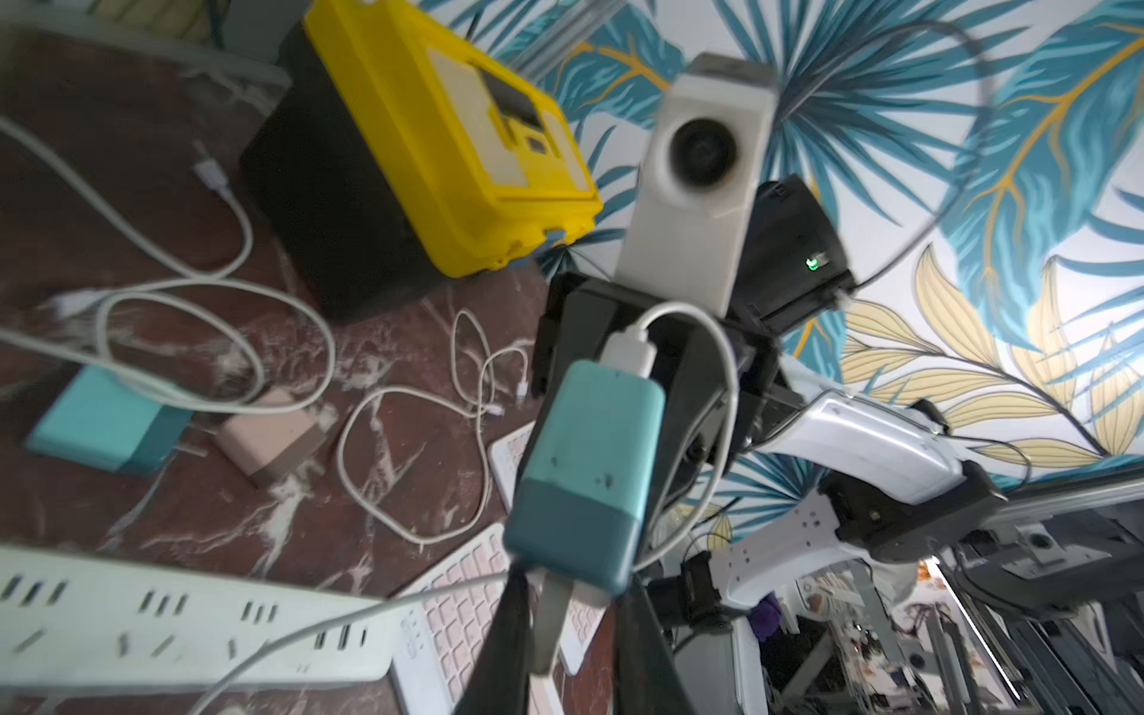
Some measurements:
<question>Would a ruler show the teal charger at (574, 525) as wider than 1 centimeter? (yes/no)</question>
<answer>Yes</answer>
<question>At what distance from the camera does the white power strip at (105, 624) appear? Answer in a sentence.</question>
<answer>The image puts the white power strip at (105, 624) at a depth of 16.8 centimeters.</answer>
